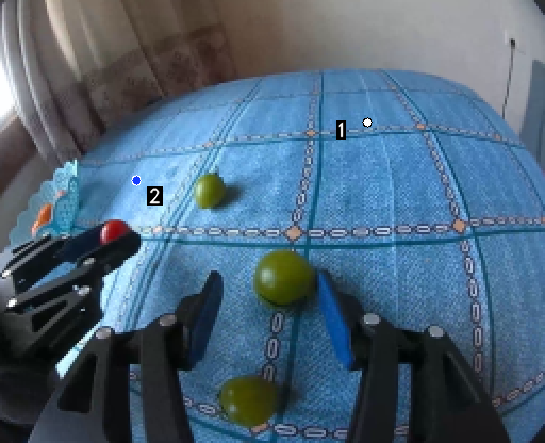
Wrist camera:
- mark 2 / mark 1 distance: 29 cm
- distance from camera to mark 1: 23 cm
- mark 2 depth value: 25 cm
